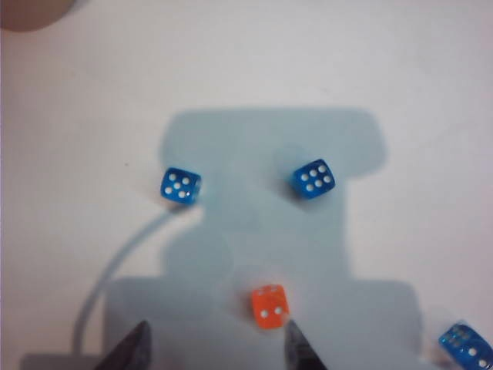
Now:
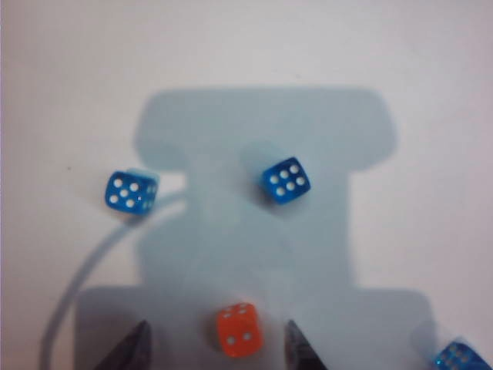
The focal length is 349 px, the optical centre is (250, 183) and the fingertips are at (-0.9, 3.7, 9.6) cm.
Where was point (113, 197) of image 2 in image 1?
[168, 189]
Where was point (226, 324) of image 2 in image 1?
[260, 301]
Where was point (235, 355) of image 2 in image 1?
[266, 326]
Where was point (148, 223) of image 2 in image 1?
[193, 213]
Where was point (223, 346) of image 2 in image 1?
[257, 318]
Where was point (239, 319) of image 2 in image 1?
[271, 297]
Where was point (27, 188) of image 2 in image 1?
[90, 181]
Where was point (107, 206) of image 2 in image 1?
[162, 196]
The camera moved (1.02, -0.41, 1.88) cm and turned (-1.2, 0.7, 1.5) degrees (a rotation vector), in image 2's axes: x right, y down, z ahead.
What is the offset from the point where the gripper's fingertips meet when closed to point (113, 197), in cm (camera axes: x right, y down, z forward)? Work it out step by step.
Match in image 1: (168, 189)
Lens distortion: small
With the camera's turn undone = (168, 189) rotated by (1.2, -0.7, -1.5) degrees = (164, 184)
Shift in x = 164 − 113 = 51 px
Pixels from centre = 164 − 250 = -86 px
Depth = (focal length × move right − pixels from centre × move ahead) / shift = (349 × 1.02 − (-86) × 1.88) / 51 = (355.98 − (-161.68)) / 51 = 517.66 / 51 = 10.2 cm
Right of the camera = (x − centre x) × depth / focal length = (113 − 250) × 10.2 / 349 = -4.0 cm
Down from the camera = (y − centre y) × depth / focal length = (197 − 183) × 10.2 / 349 = 0.4 cm
From the fingertips = (right, down, depth) − fingertips = (-4.0, 0.4, 10.2) − (-0.9, 3.7, 9.6) = (-3.1, -3.3, 0.6) cm
Between the fingers? no
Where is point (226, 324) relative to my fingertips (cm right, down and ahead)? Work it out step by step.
Match in image 1: (260, 301)
Lens distortion: small
With the camera's turn undone = (260, 301) rotated by (1.2, -0.7, -1.5) degrees = (259, 293)
Shift in x = 259 − 226 = 33 px
Pixels from centre = 259 − 250 = 9 px
Depth = (focal length × move right − pixels from centre × move ahead) / shift = (349 × 1.02 − 9 × 1.88) / 33 = (355.98 − 16.92) / 33 = 339.06 / 33 = 10.3 cm
Right of the camera = (x − centre x) × depth / focal length = (226 − 250) × 10.3 / 349 = -0.7 cm
Down from the camera = (y − centre y) × depth / focal length = (324 − 183) × 10.3 / 349 = 4.2 cm
From the fingertips = (right, down, depth) − fingertips = (-0.7, 4.2, 10.3) − (-0.9, 3.7, 9.6) = (0.2, 0.5, 0.7) cm
Between the fingers? yes
